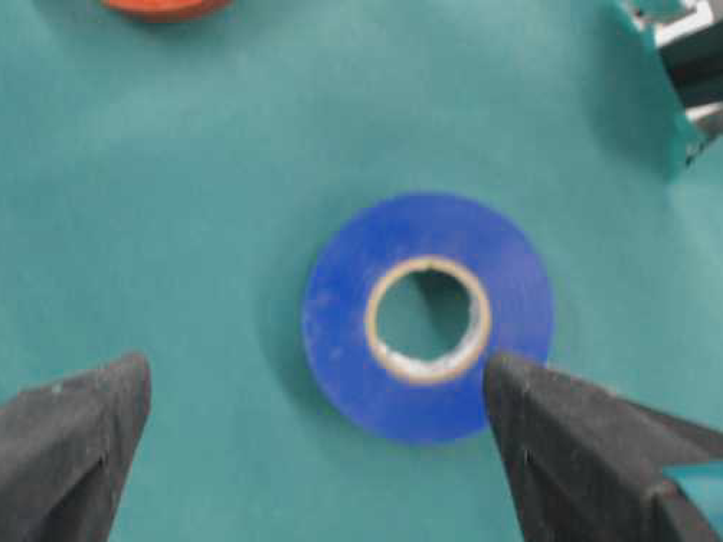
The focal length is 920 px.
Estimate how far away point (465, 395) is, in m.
0.279
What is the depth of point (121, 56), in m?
0.282
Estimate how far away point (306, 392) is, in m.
0.296
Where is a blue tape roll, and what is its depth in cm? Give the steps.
Pixel: (401, 404)
Edge pixels: (339, 409), (509, 222)
Apparent size = √((509 - 339)² + (409 - 222)²) = 253 px
True size ≈ 7.5 cm
Distance from the camera = focal length × true size / apparent size = 920 × 7.5 / 253 = 27.3 cm
